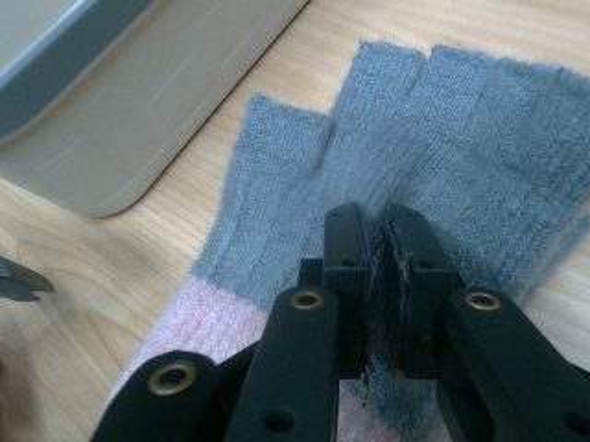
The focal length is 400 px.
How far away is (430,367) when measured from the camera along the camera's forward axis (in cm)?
7.5

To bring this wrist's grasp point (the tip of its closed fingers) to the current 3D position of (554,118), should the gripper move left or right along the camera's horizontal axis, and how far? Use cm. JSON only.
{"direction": "right", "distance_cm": 4.9}

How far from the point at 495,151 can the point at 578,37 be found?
0.491 ft

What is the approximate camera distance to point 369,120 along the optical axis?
11.1cm

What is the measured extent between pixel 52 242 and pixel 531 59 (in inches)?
10.63

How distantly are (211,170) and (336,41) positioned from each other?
10.7 centimetres

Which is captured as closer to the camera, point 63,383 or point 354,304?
point 354,304

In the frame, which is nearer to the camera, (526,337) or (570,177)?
(526,337)

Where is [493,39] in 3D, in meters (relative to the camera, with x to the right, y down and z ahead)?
(0.108, -0.099, 0.207)

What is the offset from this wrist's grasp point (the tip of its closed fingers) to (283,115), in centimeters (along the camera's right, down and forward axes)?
(-2.2, -3.7, 0.4)

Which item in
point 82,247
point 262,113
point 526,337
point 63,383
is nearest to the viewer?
point 526,337

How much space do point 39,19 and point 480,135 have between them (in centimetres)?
32.9

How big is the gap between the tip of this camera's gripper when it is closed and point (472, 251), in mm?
29

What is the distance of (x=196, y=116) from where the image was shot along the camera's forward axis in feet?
0.725

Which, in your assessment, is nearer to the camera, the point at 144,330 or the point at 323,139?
the point at 323,139

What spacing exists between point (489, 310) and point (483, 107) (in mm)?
66

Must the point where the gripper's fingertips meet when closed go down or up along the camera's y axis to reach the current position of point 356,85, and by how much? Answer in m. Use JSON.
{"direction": "up", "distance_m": 0.046}

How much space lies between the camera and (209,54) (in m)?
0.207

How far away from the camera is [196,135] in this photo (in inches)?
9.13

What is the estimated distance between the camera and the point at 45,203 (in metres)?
0.239

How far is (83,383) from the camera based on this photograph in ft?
0.611

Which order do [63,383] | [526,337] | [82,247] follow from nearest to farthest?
[526,337] < [63,383] < [82,247]

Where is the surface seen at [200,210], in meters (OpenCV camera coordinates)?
(-0.048, -0.005, 0.209)

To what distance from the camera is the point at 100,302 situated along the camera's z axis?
7.93 inches

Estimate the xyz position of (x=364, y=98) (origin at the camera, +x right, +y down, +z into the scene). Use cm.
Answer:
(2.0, -3.5, 11.4)

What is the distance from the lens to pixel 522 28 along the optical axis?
20.6 centimetres

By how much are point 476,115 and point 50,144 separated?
159 millimetres
